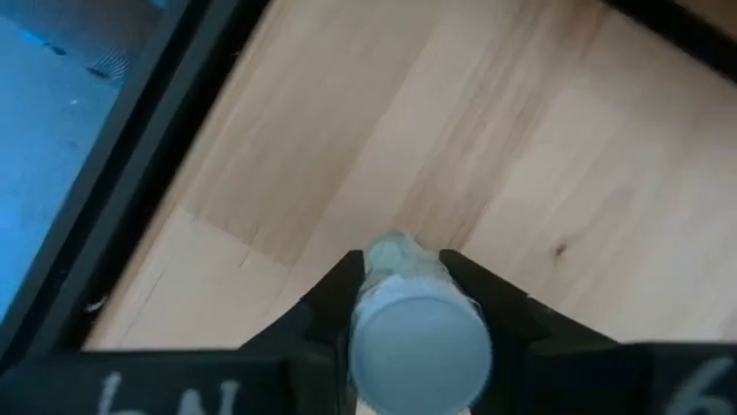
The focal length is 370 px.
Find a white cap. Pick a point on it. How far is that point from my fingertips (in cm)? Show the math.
Where the fingertips would meet: at (405, 265), depth ≈ 10.9 cm
White cap: at (420, 341), depth ≈ 6.5 cm
Ahead = object depth - fingertip depth = 6.5 - 10.9 = -4.4 cm
Right of the fingertips ≈ -0.1 cm
Down from the fingertips ≈ 0.6 cm
Straight-line distance = sqrt(ahead^2 + right^2 + down^2) = sqrt((-4.4)^2 + (-0.1)^2 + 0.6^2) = 4.4 cm
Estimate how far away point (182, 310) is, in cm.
13.3
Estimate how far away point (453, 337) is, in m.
0.065
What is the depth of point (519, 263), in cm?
12.8
